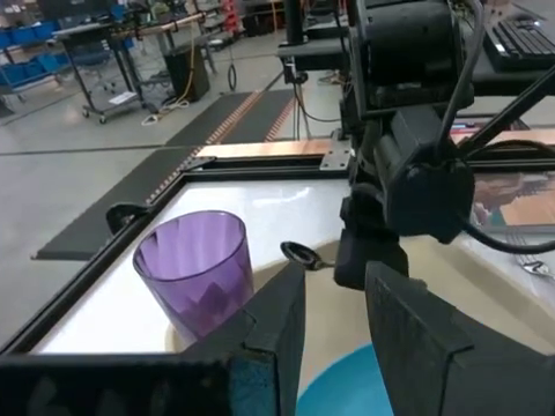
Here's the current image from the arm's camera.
So how far away from us is the cup in this picture, in centimetres?
Answer: 36.0
How much up or down, in end-effector terms, separates the jaws' aim from the plate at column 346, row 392, in centimetres?
Answer: 20.3 down
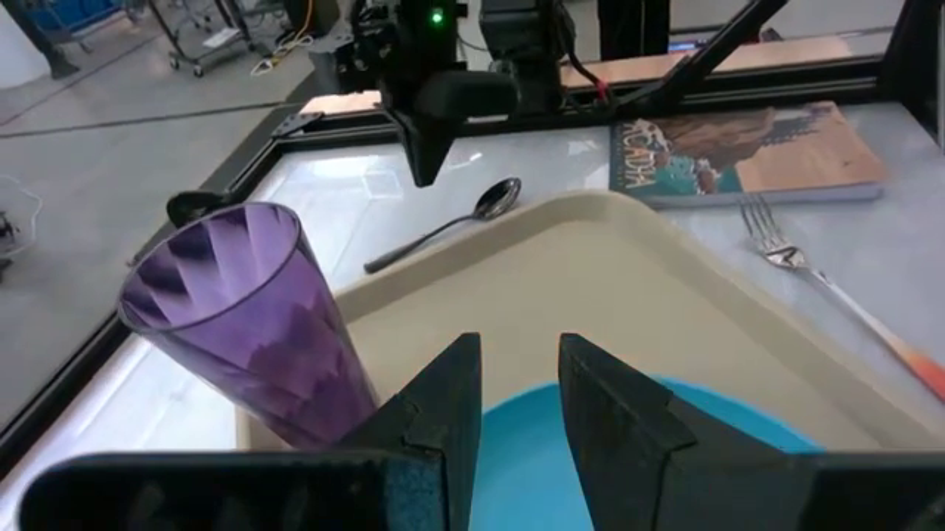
So how far away from us is the tray at column 582, row 266 in this picture, in centimetres?
Answer: 40.0
How much up or down, in end-effector terms, separates the jaws' aim from the plate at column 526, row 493, in centimetres?
Answer: 15.5 down
